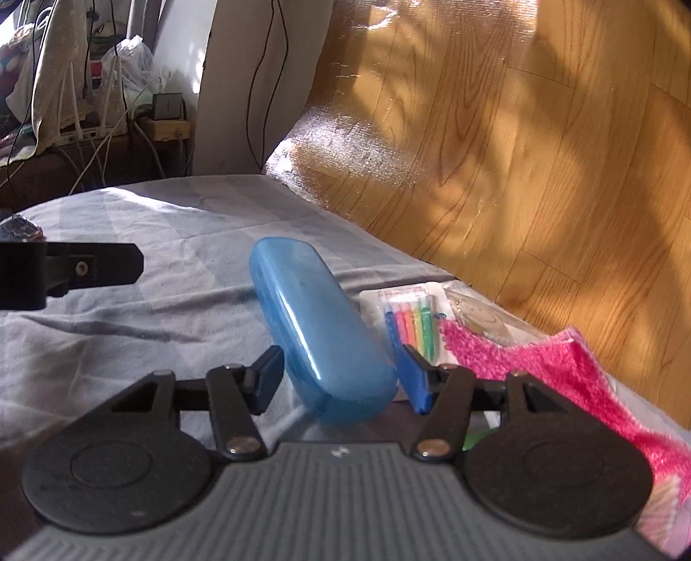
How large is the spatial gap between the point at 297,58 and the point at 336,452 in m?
0.638

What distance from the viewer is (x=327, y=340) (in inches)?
5.39

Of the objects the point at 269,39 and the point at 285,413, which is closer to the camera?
the point at 285,413

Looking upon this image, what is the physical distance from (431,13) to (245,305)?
1.456ft

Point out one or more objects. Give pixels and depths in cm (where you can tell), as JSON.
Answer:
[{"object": "pink towel", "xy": [562, 371]}, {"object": "blue case", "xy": [320, 337], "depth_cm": 13.7}]

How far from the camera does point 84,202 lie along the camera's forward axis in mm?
303

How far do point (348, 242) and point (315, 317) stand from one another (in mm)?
221

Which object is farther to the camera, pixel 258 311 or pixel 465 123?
pixel 465 123

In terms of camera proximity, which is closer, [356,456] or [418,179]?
[356,456]

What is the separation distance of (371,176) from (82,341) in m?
0.398

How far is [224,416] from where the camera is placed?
2.55 inches

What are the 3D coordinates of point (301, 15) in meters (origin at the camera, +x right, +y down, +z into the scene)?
(-0.068, -0.495, 0.460)

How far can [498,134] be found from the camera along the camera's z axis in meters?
0.332

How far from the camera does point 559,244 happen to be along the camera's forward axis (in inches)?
12.39

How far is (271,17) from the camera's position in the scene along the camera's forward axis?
0.474 m

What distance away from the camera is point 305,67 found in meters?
0.500

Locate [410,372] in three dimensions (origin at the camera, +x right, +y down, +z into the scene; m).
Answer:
(0.026, 0.033, 0.106)

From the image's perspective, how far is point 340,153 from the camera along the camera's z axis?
46.8cm
